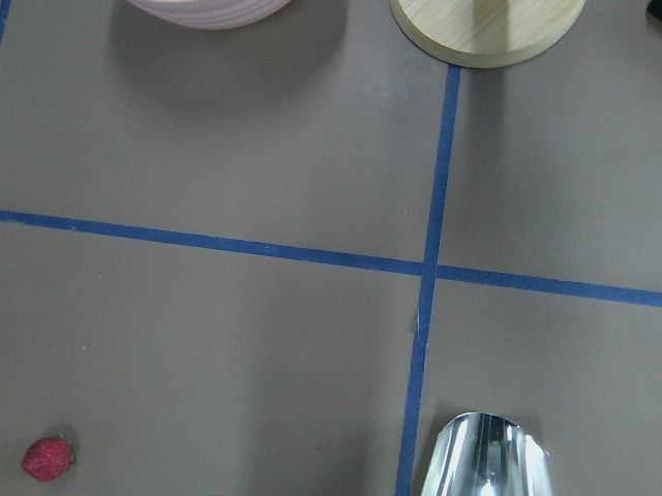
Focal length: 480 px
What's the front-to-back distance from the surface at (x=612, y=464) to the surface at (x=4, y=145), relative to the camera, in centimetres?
approximately 9.0 centimetres

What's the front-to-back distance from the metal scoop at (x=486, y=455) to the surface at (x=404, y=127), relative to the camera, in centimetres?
approximately 4.9 centimetres

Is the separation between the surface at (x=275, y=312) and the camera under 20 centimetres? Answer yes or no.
no

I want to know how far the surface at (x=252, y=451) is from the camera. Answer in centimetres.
approximately 35.2 centimetres

